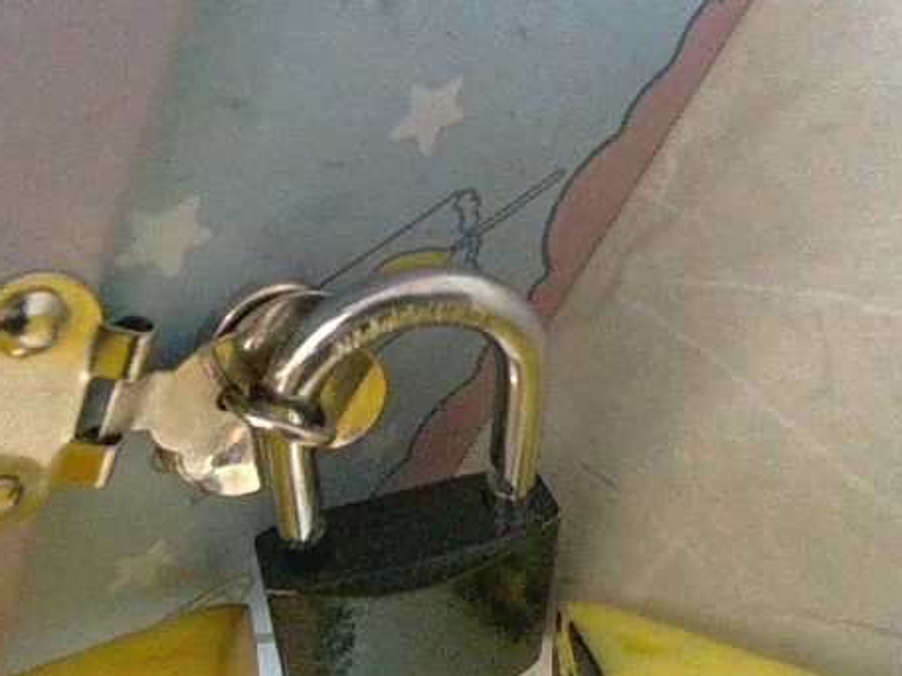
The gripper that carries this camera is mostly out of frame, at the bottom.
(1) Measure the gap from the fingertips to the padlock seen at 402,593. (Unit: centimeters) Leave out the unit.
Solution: 1.6
